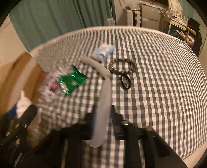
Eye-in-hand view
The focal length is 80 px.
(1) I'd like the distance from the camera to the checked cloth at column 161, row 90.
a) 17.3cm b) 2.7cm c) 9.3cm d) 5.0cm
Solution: a
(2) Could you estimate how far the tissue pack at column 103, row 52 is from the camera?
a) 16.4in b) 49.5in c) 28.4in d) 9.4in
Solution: d
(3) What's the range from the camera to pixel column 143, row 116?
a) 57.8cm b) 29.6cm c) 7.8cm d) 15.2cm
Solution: d
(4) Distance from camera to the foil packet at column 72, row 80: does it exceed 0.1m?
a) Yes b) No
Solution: a
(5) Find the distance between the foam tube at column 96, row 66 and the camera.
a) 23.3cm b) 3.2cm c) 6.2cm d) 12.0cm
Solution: a
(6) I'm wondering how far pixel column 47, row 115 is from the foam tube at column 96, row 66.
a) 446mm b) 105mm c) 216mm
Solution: c
